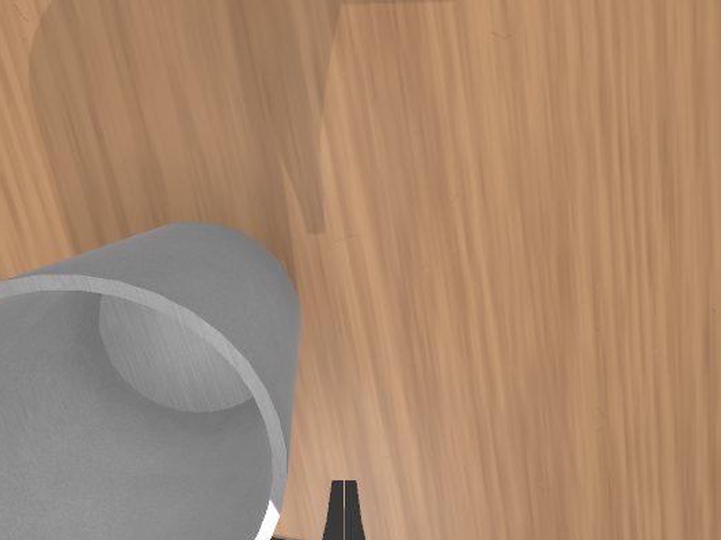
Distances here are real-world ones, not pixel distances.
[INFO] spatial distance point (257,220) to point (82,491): 11.0cm
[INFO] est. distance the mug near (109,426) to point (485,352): 15.3cm
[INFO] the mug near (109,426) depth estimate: 17.3cm
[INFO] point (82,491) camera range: 14.2cm
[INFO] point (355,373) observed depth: 21.3cm
